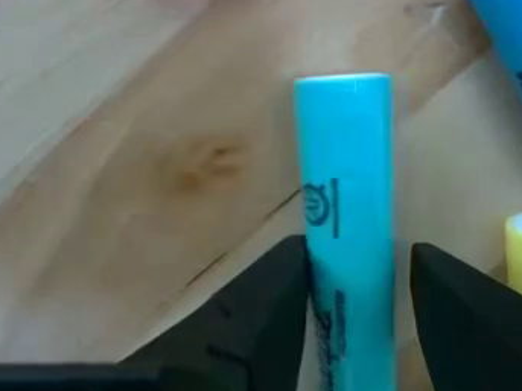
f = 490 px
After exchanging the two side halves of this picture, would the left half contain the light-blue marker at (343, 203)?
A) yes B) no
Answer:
A
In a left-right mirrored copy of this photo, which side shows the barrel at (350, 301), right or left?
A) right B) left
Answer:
B
